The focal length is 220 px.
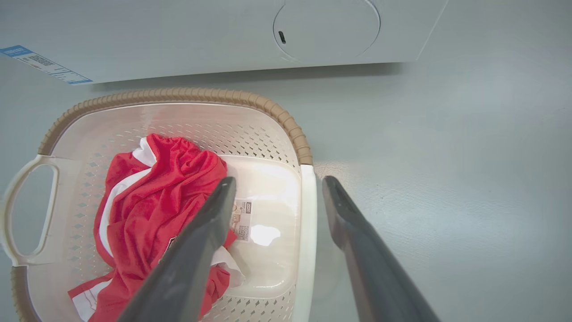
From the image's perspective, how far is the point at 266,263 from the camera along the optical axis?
0.262 meters

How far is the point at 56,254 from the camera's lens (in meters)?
0.218

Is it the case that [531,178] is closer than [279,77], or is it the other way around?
[531,178]

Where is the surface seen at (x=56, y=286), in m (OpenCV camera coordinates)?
(-0.230, 0.109, 0.209)

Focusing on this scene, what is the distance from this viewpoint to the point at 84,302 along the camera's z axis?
211mm

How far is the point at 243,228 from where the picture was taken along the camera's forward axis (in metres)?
0.273

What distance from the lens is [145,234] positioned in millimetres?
214

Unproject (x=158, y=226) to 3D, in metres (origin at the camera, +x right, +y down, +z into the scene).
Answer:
(-0.127, 0.048, 0.219)

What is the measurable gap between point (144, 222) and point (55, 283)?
0.353 ft

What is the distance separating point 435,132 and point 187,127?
29.7cm

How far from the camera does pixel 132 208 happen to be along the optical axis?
0.776 feet

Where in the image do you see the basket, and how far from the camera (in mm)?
[178, 94], 203 mm

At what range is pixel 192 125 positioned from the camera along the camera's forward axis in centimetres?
24.3

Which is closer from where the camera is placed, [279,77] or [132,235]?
[132,235]

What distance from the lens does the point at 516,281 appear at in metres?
0.219

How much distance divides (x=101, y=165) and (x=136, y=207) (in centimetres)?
7.6

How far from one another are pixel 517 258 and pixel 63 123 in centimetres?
49.5
